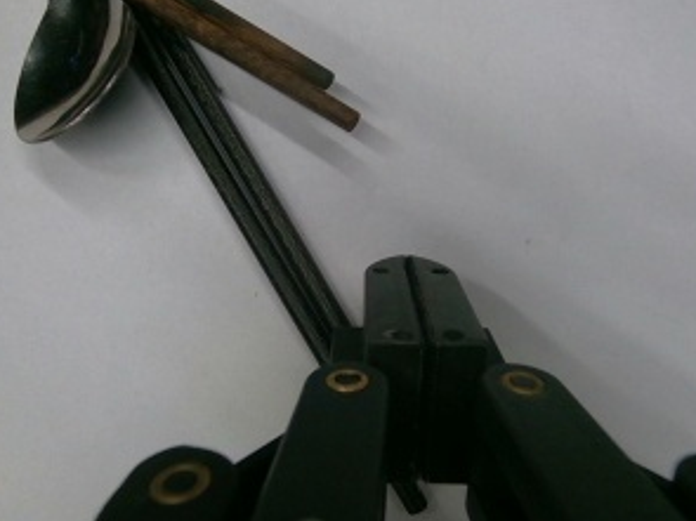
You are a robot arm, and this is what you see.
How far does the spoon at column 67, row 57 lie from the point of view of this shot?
Maybe 108 millimetres.
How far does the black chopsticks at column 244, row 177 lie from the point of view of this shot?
Maybe 119 millimetres.
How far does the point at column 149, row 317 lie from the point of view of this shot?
Maybe 112 millimetres.
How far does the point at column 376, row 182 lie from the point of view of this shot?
Maybe 118 millimetres.
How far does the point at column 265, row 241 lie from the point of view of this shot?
Maybe 115 millimetres.
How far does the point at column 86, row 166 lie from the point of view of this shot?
Maybe 121 millimetres.
